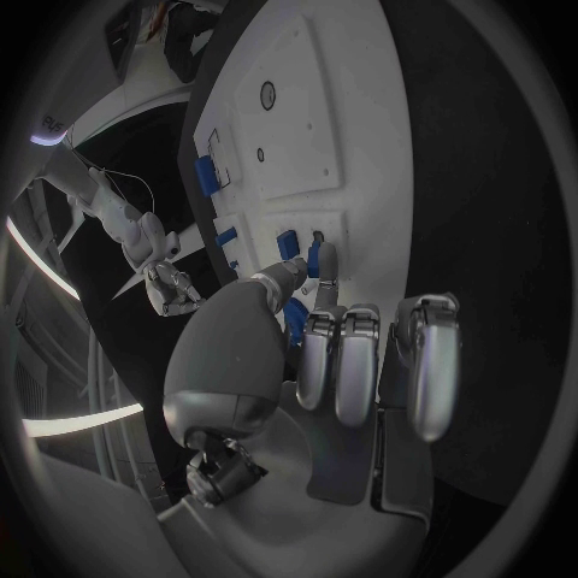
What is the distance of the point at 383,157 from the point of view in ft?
0.270

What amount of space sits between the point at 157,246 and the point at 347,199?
0.422m

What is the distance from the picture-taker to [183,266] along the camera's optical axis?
1489 mm

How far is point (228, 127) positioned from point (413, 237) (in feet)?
0.803

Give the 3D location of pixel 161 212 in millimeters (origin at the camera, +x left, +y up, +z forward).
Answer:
(1255, 603, 1233)

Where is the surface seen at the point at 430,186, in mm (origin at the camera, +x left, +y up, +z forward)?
(-85, 51, 72)

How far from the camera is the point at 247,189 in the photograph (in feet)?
0.715

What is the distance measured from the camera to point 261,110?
0.395 feet

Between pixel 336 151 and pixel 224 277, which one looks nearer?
pixel 336 151

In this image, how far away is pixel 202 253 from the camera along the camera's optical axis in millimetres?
1619

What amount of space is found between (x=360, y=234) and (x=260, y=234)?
164 millimetres

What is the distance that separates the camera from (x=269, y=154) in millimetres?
143

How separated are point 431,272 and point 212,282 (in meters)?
1.920

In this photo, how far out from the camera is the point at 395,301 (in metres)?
0.123

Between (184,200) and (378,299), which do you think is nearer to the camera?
(378,299)

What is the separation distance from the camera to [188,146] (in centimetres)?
34.6

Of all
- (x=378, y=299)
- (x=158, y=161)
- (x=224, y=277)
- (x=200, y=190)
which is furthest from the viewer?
(x=158, y=161)

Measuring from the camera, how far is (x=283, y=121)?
4.40 inches

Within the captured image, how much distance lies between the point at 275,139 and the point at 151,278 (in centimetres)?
37.2

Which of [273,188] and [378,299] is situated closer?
[378,299]

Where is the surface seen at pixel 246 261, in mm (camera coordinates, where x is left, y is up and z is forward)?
(87, 44, 308)

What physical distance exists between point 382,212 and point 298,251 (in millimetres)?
95

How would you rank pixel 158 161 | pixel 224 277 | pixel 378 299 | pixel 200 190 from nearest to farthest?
pixel 378 299
pixel 200 190
pixel 224 277
pixel 158 161
